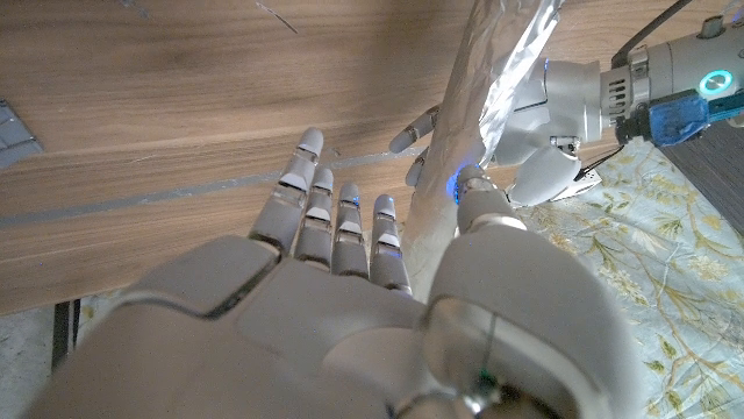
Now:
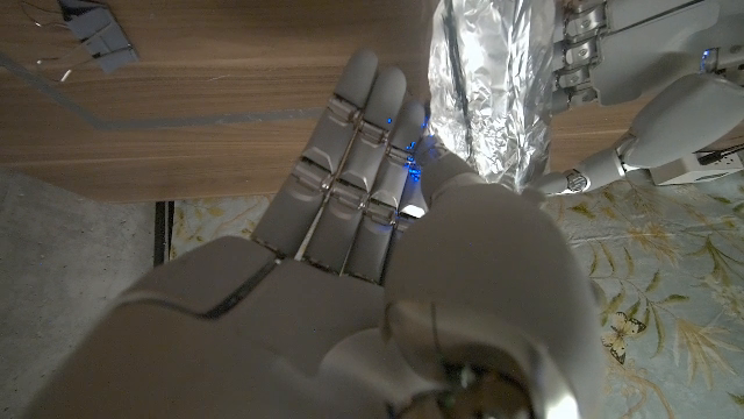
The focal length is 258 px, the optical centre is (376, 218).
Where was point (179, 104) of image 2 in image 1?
[93, 189]
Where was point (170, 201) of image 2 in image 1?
[76, 300]
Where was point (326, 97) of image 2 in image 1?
[260, 164]
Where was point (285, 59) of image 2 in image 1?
[213, 137]
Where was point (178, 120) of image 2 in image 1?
[91, 206]
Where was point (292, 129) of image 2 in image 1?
[226, 199]
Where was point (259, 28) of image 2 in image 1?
[185, 112]
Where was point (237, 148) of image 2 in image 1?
[165, 225]
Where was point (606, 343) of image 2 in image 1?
hidden
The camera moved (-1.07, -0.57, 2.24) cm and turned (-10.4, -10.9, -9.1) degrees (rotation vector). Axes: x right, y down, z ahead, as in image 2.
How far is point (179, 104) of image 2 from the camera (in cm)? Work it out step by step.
In image 1: (93, 189)
Lens distortion: small, but non-square pixels can throw off triangulation
Depth by eye ≈ 33.1 cm
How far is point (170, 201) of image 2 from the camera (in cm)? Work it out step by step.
In image 1: (76, 300)
Lens distortion: small
With the camera's turn undone = (76, 300) rotated by (10.4, 10.9, 9.1) degrees = (172, 206)
Disparity in y = 206 − 201 = 5 px, too small to triangulate
Depth by eye ≈ 61.0 cm
